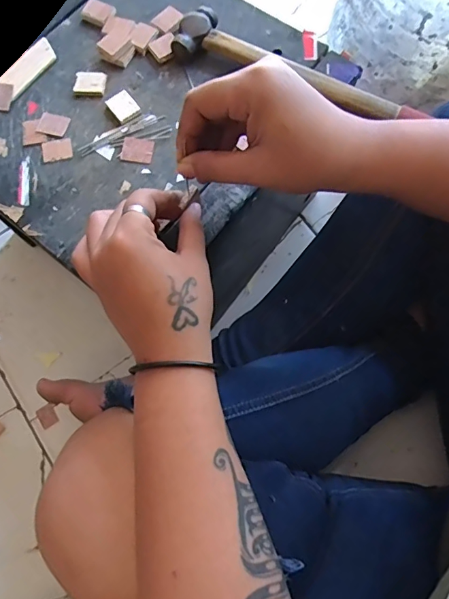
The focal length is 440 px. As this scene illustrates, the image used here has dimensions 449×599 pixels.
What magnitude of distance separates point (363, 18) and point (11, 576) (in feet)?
2.135

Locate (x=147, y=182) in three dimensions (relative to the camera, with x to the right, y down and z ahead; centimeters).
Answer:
(-5.9, -9.0, 33.9)

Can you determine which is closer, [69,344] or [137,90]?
[137,90]

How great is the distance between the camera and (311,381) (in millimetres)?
374

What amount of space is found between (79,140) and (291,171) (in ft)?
0.628

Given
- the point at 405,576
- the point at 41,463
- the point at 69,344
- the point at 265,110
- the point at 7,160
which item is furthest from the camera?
the point at 69,344

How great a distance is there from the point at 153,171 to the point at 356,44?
0.905 ft

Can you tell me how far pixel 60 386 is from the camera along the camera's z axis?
16.74 inches

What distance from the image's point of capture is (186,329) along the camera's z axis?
0.851 ft

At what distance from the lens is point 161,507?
0.233 metres

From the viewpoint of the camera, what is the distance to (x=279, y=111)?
0.769 ft

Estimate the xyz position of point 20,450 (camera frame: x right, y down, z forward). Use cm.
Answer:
(-22.3, 16.6, 48.2)

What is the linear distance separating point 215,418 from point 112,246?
0.381ft

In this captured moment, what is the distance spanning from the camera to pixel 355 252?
38.6 cm

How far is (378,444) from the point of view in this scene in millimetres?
473

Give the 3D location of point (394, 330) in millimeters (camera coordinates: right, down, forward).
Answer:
(153, 28, 397)

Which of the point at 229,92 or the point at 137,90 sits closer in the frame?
the point at 229,92

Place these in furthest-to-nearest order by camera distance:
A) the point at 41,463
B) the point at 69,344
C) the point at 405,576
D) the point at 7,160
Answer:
1. the point at 69,344
2. the point at 41,463
3. the point at 7,160
4. the point at 405,576

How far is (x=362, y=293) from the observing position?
396 millimetres

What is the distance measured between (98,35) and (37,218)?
0.179 meters

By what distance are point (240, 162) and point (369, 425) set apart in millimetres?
270

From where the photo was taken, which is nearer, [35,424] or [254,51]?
[254,51]

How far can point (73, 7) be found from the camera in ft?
1.290
